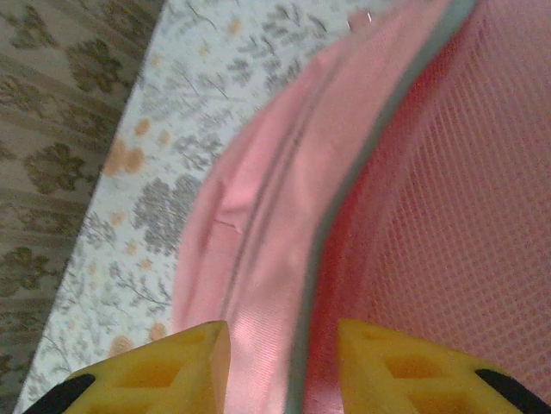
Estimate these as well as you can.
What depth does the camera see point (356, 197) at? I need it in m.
~0.118 m
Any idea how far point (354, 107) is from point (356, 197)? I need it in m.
~0.035 m
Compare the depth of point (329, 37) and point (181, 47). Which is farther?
point (181, 47)
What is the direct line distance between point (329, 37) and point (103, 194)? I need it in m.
~0.300 m
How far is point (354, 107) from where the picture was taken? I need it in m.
~0.126 m
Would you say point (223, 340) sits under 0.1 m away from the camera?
yes
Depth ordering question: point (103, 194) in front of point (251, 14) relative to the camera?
no
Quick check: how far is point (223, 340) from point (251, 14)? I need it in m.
~0.320 m
